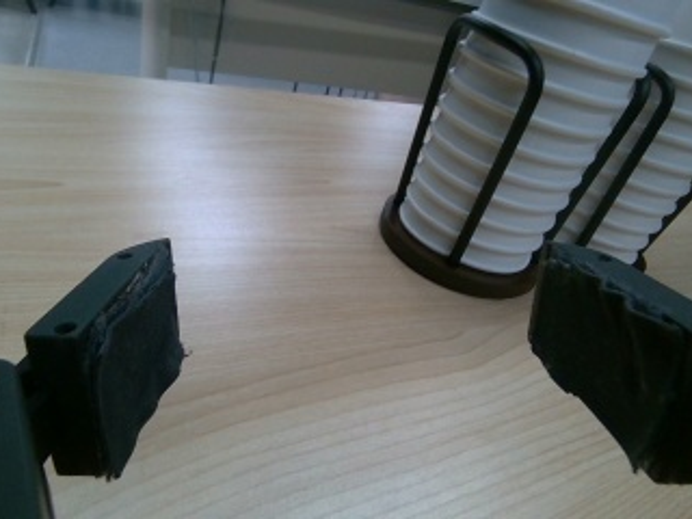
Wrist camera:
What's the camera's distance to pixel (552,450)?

That's 199 millimetres.

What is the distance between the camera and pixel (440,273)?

That's 270 millimetres.

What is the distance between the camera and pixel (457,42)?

The camera is 243 millimetres from pixel (457,42).

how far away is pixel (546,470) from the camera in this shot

The camera is 191 millimetres from pixel (546,470).

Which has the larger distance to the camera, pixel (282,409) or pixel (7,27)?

Pixel (7,27), by depth.

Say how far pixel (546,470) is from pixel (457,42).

Looks like 202 millimetres.

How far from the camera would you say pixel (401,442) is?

183 millimetres from the camera.

